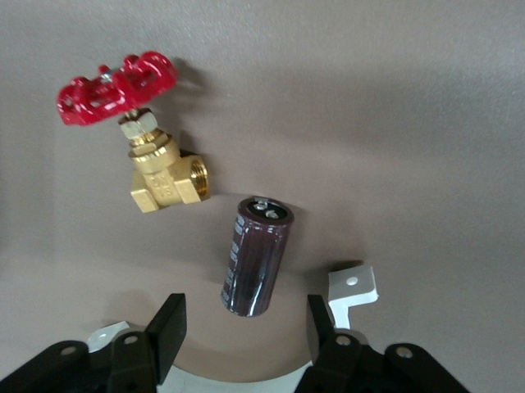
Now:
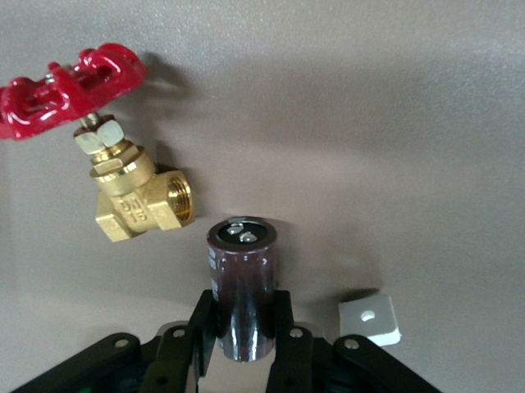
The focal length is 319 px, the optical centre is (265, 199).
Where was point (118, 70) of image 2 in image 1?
[159, 73]
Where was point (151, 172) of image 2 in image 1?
[177, 155]
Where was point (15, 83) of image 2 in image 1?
[80, 81]
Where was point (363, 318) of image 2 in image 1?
[348, 283]
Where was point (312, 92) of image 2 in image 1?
[309, 94]
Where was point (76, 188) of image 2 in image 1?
[110, 169]
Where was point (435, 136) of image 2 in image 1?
[409, 132]
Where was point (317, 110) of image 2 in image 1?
[314, 108]
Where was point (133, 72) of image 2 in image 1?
[169, 75]
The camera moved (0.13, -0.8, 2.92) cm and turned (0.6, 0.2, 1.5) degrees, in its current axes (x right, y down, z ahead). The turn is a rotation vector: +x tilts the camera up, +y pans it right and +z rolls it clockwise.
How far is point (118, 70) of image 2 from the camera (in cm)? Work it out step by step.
Match in image 1: (159, 73)
Lens distortion: small
Corrected for the turn = (159, 73) rotated by (-0.6, -0.2, -1.5) degrees = (155, 80)
Parallax in x = 155 - 118 = 37 px
Pixels from centre = 155 - 265 = -110 px
Depth = (focal length * move right - pixels from centre * move ahead) / parallax = (319 * 0.13 - (-110) * 2.92) / 37 = (41.47 - (-321.2)) / 37 = 362.67 / 37 = 9.8 cm
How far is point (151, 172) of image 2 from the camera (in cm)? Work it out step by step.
Match in image 1: (177, 155)
Lens distortion: small
Corrected for the turn = (177, 155) rotated by (-0.6, -0.2, -1.5) degrees = (175, 161)
Parallax in x = 175 - 151 = 24 px
Pixels from centre = 175 - 265 = -90 px
Depth = (focal length * move right - pixels from centre * move ahead) / parallax = (319 * 0.13 - (-90) * 2.92) / 24 = (41.47 - (-262.8)) / 24 = 304.27 / 24 = 12.7 cm
